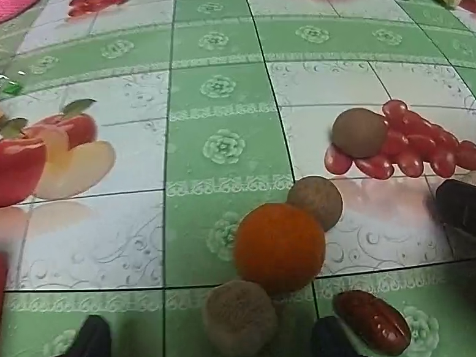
Suppose each object is pasted where the other one was. Is the wrinkled dark red date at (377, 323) now to the right or left of the small orange at (279, 248)?
=> Left
If a box is put right beside the wrinkled dark red date on its right-hand side in the picture, is it horizontally closer to the small orange at (279, 248) than the wrinkled dark red date is?
=> No
